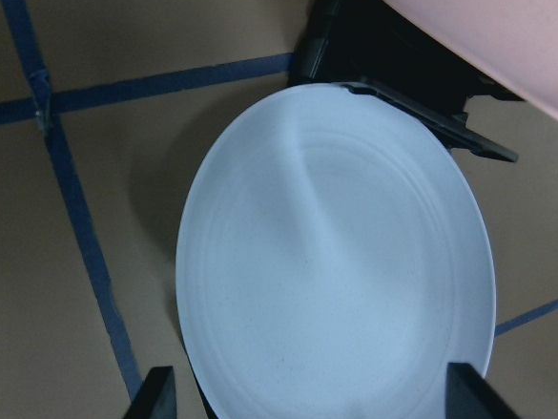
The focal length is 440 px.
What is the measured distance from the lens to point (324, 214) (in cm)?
25.0

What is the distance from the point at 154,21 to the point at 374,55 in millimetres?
120

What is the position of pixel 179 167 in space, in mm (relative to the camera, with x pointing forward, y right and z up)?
(243, -55, 23)

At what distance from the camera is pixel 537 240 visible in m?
0.36

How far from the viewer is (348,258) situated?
0.853 ft

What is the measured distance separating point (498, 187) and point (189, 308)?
255 mm

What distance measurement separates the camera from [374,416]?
0.25 metres

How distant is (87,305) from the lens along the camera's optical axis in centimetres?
23.8

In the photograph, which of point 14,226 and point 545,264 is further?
point 545,264

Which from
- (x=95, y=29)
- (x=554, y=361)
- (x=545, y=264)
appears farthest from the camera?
(x=554, y=361)

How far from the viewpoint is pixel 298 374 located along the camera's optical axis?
24.3cm

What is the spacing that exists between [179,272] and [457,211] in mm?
176

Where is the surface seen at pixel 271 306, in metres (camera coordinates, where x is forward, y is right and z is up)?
(0.240, -0.004, -0.053)

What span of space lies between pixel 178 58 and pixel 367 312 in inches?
7.11

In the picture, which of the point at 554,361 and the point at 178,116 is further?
the point at 554,361

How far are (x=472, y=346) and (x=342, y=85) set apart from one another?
0.17 metres

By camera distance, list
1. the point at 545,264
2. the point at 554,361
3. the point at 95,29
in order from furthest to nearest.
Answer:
the point at 554,361 > the point at 545,264 > the point at 95,29

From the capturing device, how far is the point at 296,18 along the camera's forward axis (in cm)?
25.1

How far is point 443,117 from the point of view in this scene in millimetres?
214

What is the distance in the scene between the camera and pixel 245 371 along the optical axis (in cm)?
22.3

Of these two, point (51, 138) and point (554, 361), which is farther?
point (554, 361)

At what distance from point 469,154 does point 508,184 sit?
0.05 meters

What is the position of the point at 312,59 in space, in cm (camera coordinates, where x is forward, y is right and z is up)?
(24.0, 1.8, 8.1)
